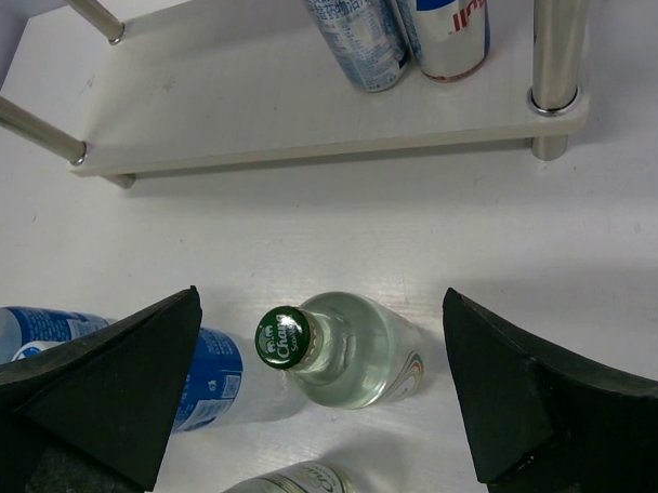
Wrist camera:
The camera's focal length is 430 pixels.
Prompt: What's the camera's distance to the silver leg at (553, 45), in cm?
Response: 21.4 cm

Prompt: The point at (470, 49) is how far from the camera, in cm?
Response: 27.6 cm

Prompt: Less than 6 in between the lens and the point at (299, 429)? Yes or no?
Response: No

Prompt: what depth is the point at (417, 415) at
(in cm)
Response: 30.7 cm

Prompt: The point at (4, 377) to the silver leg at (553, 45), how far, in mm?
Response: 254 mm

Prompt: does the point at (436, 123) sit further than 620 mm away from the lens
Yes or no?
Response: No

